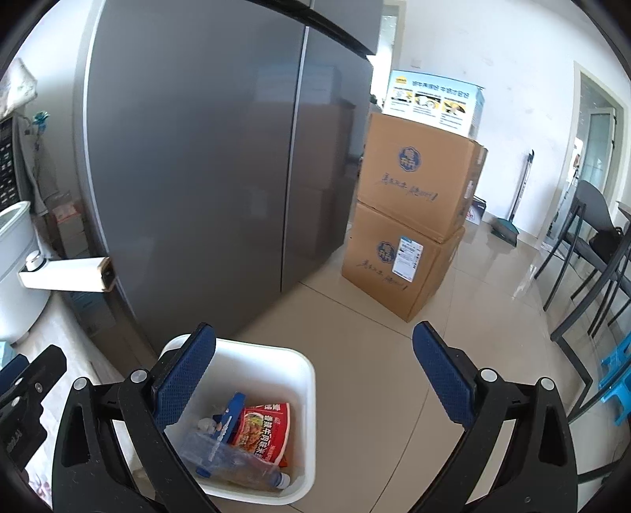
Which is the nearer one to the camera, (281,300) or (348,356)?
(348,356)

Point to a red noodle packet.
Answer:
(262,430)

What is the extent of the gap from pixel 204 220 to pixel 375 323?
1.969 feet

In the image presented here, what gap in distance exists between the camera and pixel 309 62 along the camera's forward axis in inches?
16.17

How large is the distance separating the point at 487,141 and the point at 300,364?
7.641 feet

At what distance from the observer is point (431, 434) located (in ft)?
1.449

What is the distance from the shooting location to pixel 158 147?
25.5 centimetres

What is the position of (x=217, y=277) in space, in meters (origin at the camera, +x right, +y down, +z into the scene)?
(-0.201, 0.040, 0.467)

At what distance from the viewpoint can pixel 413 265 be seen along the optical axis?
0.695m

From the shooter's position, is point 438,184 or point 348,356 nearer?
point 438,184

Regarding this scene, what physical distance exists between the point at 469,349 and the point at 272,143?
0.864 metres

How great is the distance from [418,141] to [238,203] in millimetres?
493

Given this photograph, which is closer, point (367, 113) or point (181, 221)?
point (181, 221)

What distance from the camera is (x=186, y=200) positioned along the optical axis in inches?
13.31

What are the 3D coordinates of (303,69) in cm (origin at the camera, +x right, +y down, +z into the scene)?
(-2.7, -40.8, 41.0)

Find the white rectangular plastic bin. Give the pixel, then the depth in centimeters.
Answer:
[304,379], 31.6 centimeters

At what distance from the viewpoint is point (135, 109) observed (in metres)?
0.198

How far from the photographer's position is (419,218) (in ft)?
2.106

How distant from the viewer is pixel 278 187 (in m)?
0.529
